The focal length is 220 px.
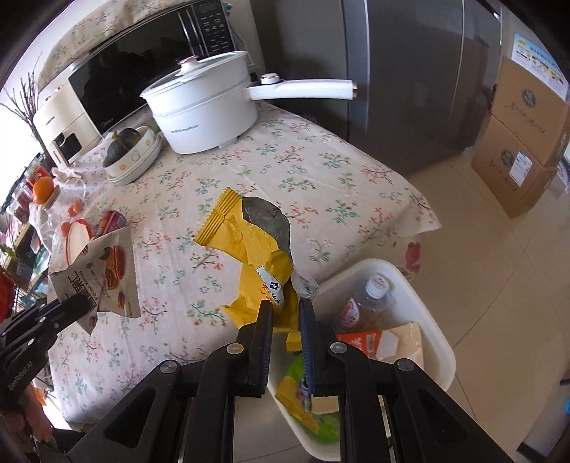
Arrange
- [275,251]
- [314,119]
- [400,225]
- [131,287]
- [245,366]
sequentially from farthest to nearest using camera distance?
[314,119], [400,225], [131,287], [275,251], [245,366]

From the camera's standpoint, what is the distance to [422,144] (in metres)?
0.55

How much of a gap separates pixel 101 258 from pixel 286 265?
15.6cm

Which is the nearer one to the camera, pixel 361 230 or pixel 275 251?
pixel 275 251

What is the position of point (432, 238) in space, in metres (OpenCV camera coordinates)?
(0.446, -0.037, 0.563)

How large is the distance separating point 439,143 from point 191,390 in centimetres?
90.4

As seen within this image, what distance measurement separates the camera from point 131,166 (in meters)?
0.38

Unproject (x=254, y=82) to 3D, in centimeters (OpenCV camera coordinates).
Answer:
(-6.5, -33.8, 34.4)

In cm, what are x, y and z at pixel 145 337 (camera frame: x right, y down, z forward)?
(-18.4, 11.3, 22.7)

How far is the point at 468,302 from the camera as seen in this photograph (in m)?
0.45

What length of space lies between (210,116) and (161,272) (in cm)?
28.5

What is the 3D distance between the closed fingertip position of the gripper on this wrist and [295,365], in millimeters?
169

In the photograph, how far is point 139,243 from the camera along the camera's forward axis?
31.2 cm

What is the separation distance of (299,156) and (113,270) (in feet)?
1.04

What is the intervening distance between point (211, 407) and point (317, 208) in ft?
0.86

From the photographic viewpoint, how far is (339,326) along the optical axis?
0.34 m

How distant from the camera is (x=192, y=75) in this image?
0.788 ft

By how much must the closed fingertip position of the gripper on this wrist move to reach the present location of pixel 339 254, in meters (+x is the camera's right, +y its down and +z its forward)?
(0.059, -0.032, 0.118)

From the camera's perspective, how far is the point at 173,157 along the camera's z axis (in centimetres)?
42.4

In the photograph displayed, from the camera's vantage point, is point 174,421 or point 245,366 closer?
point 174,421

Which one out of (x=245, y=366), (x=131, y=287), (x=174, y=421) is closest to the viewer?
(x=174, y=421)

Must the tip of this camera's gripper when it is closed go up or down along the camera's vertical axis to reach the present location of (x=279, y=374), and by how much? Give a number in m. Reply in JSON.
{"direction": "down", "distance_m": 0.117}

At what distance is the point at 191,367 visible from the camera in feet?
0.23

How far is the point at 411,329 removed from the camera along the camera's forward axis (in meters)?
0.26

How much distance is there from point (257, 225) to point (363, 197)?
0.22 meters

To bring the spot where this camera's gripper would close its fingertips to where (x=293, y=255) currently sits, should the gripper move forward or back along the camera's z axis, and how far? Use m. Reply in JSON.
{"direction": "forward", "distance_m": 0.125}

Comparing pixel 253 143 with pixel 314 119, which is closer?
pixel 253 143
